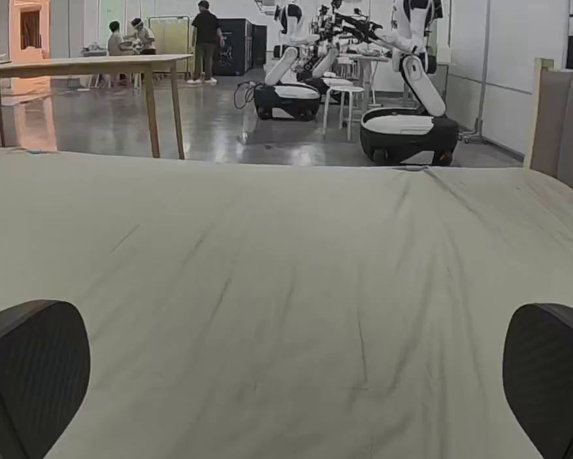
[request] Less than 13000 millimetres between the lens and the surface at 115,42? (yes/no)
[reply] yes
[request] For this image, determine the depth of the surface at 125,305. No need to be exact. Say it as you would aloud.
[reply] five hundred six millimetres
[request] I need to know: is the surface at 315,347 nearer the camera than the surface at 511,221 is? (yes/no)
[reply] yes
[request] From the viewpoint of this shot, is the surface at 101,8 under 3000 millimetres away? (yes/no)
[reply] no
[request] I want to know how far the surface at 231,66 is from the camera. No need to be exact. Say it as you would aloud.
[reply] seven thousand one hundred seven millimetres
[request] Find the depth of the surface at 377,210. No need to be exact. Say it as you would aloud.
[reply] eight hundred thirty-four millimetres
[request] Based on this photo, what's the distance between the surface at 231,66 and the surface at 315,347? No need to be exact. Say it as you would aloud.
[reply] seven thousand six hundred one millimetres
